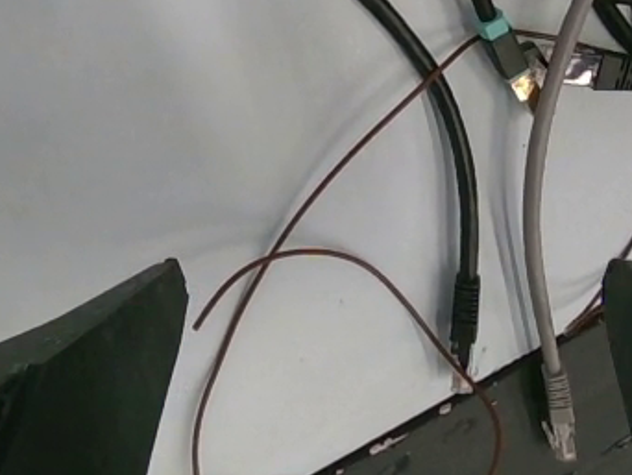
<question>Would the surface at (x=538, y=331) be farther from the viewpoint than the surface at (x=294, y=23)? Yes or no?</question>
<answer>yes</answer>
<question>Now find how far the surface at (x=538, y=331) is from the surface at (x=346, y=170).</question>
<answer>roughly 0.099 meters</answer>
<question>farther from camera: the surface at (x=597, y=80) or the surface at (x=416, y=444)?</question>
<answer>The surface at (x=416, y=444).</answer>
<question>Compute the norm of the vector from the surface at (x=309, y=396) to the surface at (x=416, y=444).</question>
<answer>I get 0.050 meters.</answer>
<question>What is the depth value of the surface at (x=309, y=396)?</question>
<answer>Roughly 0.250 meters.</answer>
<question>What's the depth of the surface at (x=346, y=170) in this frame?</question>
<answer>0.228 meters, roughly.</answer>
